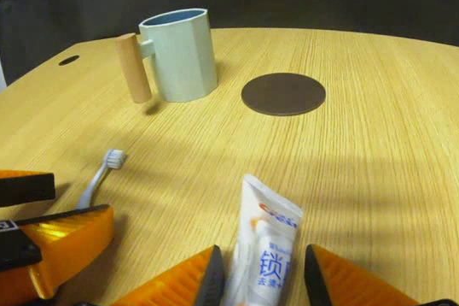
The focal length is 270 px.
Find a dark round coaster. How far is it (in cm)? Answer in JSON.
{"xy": [278, 92], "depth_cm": 28.7}
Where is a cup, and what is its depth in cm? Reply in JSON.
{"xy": [176, 32], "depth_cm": 23.4}
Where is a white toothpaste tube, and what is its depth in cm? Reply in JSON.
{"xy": [270, 216], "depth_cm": 14.9}
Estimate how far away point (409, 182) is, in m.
0.178
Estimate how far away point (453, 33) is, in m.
0.366
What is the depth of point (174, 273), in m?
0.109
